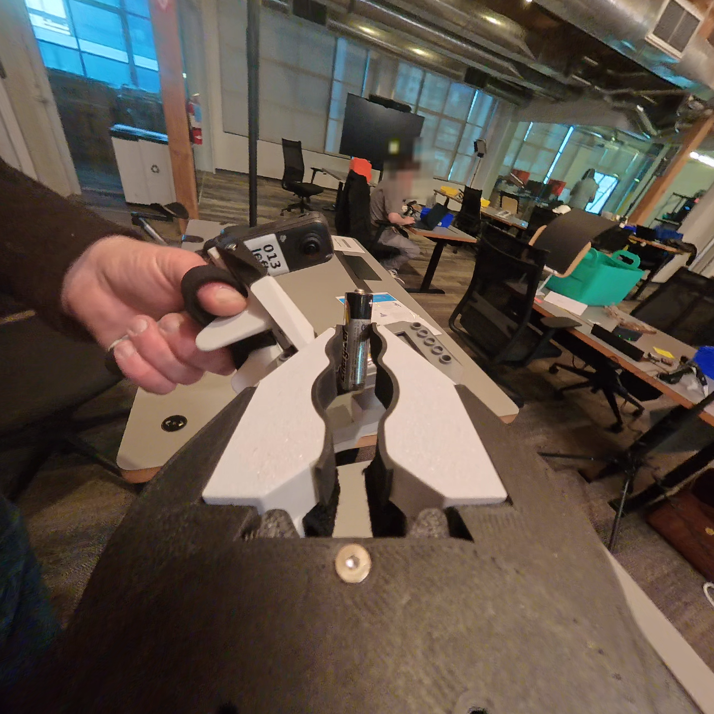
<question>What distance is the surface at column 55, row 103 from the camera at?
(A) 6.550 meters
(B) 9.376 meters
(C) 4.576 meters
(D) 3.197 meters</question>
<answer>(D)</answer>
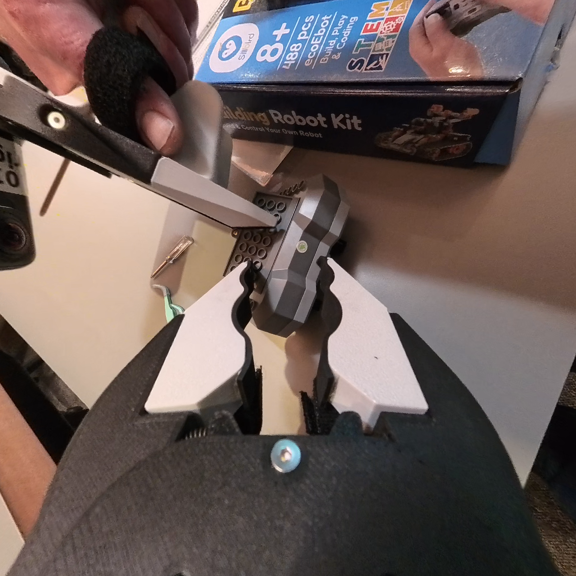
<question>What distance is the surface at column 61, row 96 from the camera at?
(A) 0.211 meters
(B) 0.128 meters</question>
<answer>(B)</answer>
